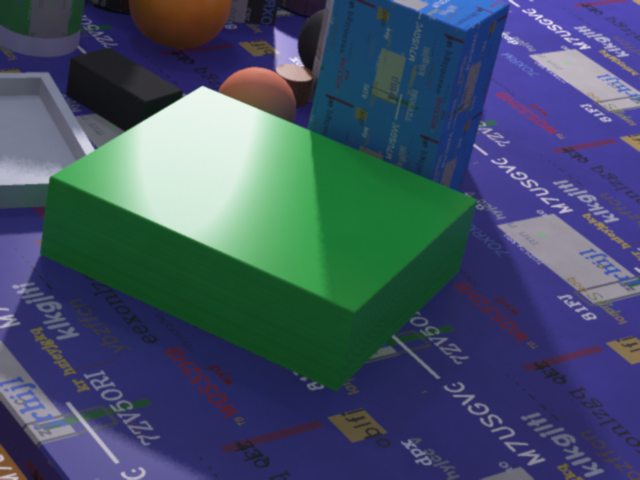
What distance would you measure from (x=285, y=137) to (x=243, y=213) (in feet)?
0.36

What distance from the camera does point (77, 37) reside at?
4.364ft

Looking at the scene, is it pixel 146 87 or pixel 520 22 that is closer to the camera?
pixel 146 87

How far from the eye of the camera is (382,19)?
112.1 centimetres

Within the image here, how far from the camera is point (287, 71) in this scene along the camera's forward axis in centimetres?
131.8

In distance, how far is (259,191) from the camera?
1084 millimetres

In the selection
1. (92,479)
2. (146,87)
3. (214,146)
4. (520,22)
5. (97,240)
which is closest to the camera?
(92,479)

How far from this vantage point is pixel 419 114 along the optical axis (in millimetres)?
1133

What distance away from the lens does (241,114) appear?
3.834 ft

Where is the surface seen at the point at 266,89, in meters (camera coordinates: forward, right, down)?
(1.216, -0.036, -0.103)

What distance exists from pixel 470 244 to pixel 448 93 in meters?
0.12

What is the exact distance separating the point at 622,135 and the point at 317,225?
40.7 centimetres

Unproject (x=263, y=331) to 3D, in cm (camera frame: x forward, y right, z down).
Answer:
(102.2, -3.2, 5.2)

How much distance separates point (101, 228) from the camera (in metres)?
1.05

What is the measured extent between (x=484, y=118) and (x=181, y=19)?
0.24 metres

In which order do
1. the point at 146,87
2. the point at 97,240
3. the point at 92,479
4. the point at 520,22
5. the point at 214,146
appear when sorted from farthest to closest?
the point at 520,22, the point at 146,87, the point at 214,146, the point at 97,240, the point at 92,479

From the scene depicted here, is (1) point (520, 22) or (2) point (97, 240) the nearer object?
(2) point (97, 240)

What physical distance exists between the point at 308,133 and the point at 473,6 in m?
0.14

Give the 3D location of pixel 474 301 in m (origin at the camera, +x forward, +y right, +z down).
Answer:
(1.129, 0.098, 0.039)

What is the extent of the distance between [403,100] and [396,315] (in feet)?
0.50

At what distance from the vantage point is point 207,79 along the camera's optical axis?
52.45 inches

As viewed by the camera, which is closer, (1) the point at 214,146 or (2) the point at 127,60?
(1) the point at 214,146

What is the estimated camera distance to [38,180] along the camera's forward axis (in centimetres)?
112.3
